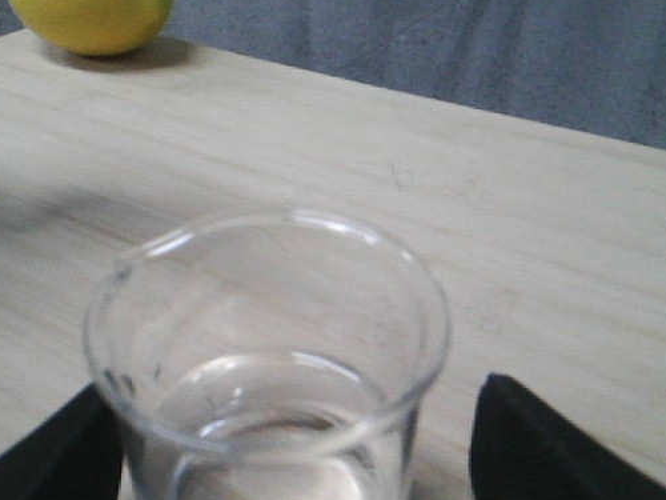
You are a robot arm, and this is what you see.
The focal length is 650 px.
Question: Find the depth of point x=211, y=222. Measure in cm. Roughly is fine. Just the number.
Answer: 21

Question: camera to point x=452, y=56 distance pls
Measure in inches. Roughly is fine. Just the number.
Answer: 16

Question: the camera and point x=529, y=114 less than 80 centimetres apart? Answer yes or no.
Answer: yes

